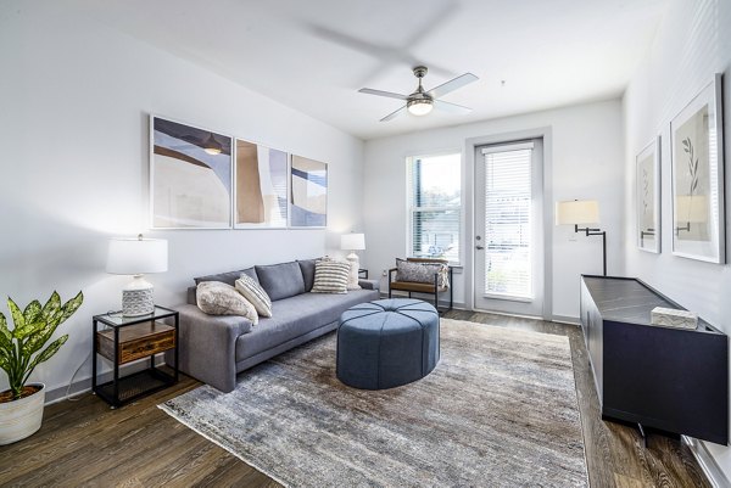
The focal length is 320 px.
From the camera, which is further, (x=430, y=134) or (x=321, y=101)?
(x=430, y=134)

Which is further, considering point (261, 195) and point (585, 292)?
point (261, 195)

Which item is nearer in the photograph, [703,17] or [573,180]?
[703,17]

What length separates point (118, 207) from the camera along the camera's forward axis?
8.64ft

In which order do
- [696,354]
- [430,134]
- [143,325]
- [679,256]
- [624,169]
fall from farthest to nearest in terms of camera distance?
[430,134], [624,169], [143,325], [679,256], [696,354]

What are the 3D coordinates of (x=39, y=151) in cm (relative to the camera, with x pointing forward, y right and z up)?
(223, -225, 64)

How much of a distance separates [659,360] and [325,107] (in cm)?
408

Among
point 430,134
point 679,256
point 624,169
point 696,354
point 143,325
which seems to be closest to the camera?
point 696,354

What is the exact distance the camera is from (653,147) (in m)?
2.58

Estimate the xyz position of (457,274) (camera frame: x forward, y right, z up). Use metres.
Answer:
(4.99, 1.42, -0.47)

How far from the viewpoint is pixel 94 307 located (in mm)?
2514

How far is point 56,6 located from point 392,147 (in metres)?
4.23

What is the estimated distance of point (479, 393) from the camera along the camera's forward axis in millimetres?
2434

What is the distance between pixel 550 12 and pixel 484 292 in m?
3.55

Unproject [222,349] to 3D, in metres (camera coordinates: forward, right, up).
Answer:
(2.44, -1.08, -0.80)

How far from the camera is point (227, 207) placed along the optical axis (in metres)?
3.45

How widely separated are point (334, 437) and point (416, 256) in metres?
3.85

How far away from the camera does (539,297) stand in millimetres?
4500

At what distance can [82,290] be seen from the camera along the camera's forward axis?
8.01ft

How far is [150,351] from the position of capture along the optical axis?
241cm

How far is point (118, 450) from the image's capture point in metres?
1.83

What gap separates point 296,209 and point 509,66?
2936mm

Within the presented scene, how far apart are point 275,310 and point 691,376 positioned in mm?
2973
